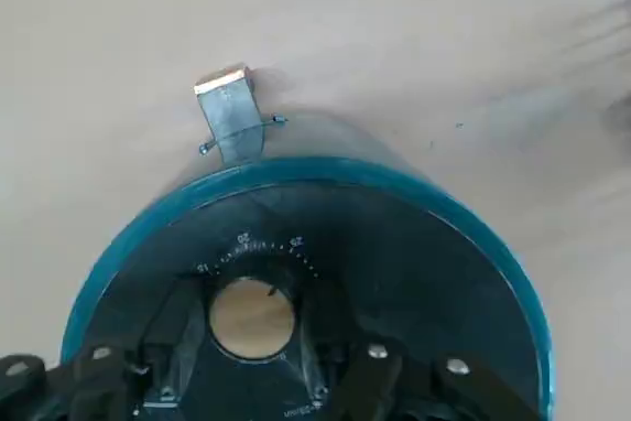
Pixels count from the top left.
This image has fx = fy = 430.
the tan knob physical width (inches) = 1.2
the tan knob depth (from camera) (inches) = 5.8
